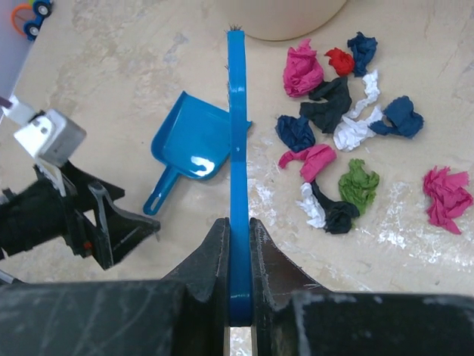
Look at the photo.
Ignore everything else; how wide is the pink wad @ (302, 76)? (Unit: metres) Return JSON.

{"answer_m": 0.053}

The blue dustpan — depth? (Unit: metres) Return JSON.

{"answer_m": 0.476}

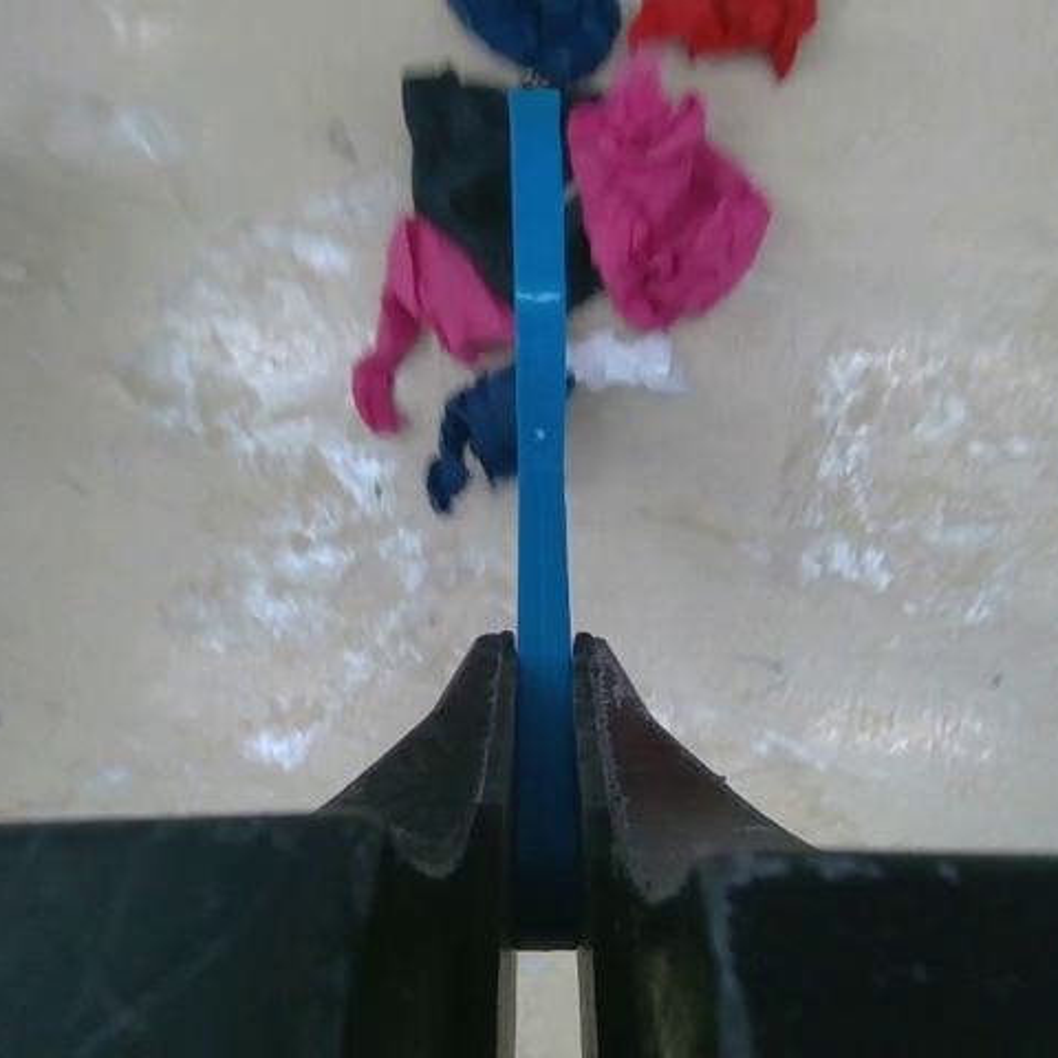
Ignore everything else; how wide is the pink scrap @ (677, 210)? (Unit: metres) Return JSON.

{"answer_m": 0.047}

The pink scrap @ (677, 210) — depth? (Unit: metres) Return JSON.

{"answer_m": 0.275}

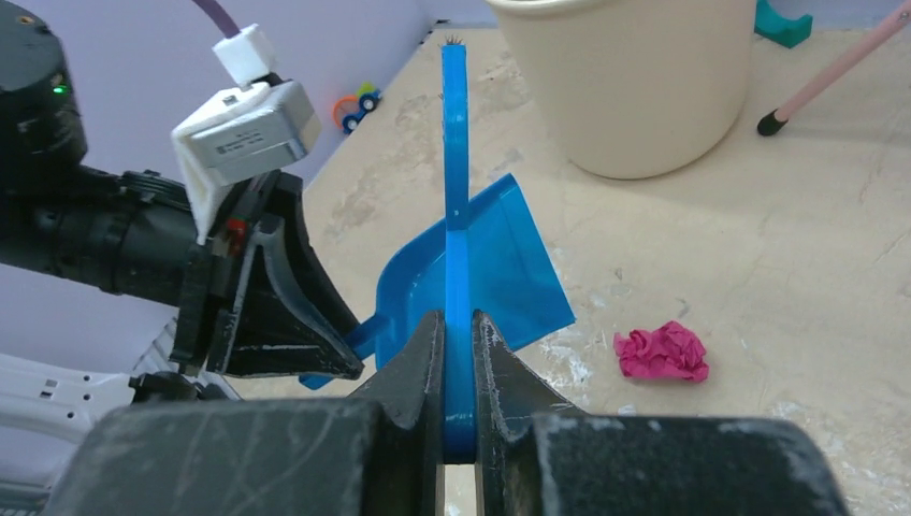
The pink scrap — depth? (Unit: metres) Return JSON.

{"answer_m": 0.379}

